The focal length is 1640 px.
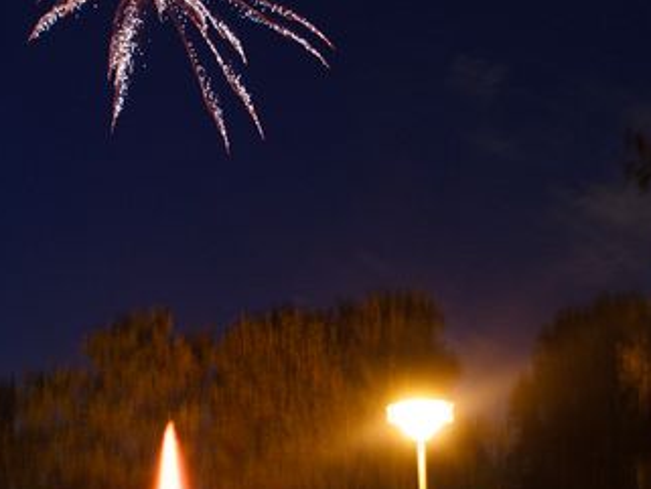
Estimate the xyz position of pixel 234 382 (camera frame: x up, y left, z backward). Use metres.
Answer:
(-4.75, 3.15, -56.42)

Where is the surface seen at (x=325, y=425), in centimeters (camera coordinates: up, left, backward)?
(-600, 1, -5463)

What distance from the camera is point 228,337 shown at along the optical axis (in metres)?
57.4

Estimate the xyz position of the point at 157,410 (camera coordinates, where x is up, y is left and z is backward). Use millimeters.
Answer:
(-5794, 5857, -56834)

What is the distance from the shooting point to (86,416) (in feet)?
184

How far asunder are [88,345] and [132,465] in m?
5.00

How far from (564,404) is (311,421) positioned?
8371 mm

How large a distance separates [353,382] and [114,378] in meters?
8.57

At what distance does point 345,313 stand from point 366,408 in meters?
3.73

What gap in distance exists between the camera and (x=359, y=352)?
56.1 m

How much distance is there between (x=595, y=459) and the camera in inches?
2079

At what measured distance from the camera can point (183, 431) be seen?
2216 inches

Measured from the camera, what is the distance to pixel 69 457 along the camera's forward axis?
5521cm

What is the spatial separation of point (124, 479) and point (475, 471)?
12.1 m

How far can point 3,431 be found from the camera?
5394cm

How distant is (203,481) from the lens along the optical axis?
5521cm

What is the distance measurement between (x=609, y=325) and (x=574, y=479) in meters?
5.65

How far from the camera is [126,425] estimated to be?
5621cm
